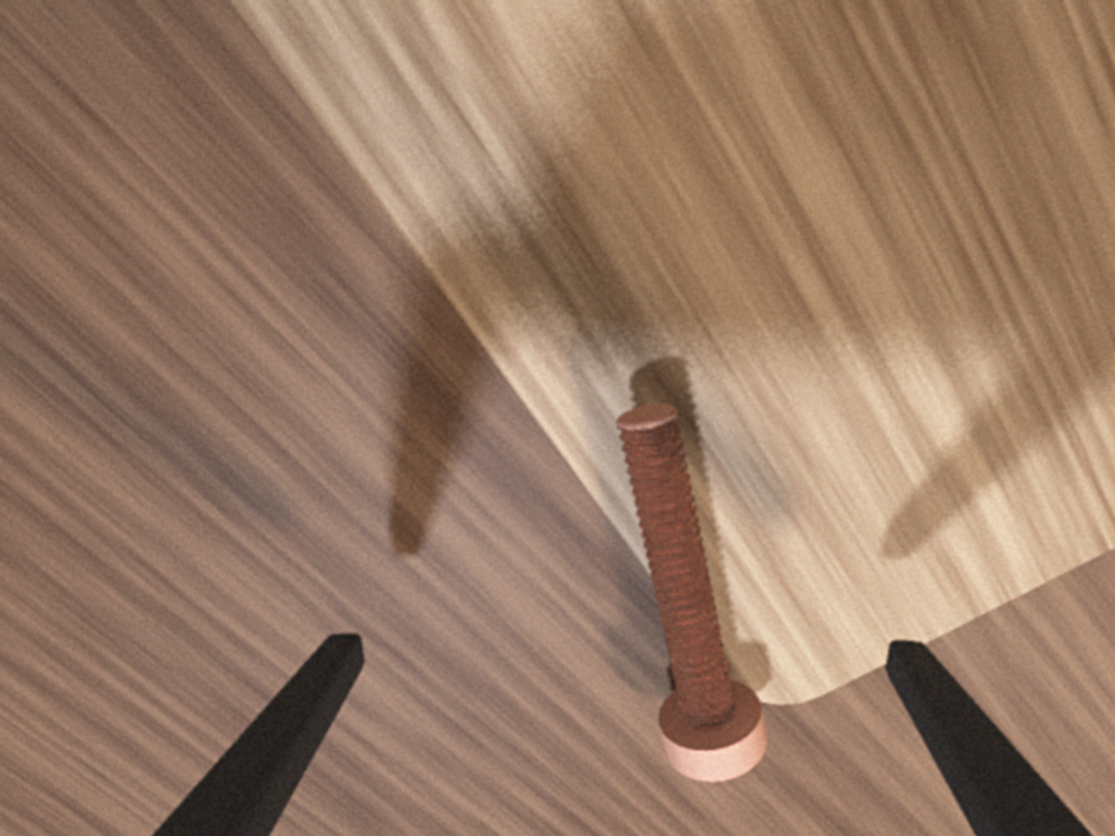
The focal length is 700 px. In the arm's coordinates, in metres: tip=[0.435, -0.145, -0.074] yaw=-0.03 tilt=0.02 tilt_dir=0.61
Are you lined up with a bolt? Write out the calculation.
Bolt: pixel (681, 584)
Spot straight below the gripper: (620, 584)
Gap right in the picture: about 0.012 m
Gap up in the picture: about 0.009 m
Picture right, in the arm's axes = (cos(yaw), sin(yaw)) = (cos(-0.03), sin(-0.03)) = (1.000, -0.030)
Picture up, in the arm's axes = (-sin(yaw), cos(yaw)) = (0.030, 1.000)
Move = gap right * picture right + gap up * picture up = 0.012 * (1.000, -0.030) + 0.009 * (0.030, 1.000) = (0.012, 0.009) m
New position = tip + move = (0.435, -0.145) + (0.012, 0.009) = (0.447, -0.136) m
Length of the move = sqrt(0.012^2 + 0.009^2) = 0.015 m
Lined up (within 0.02 m)? 0.015 < 0.02, so yes
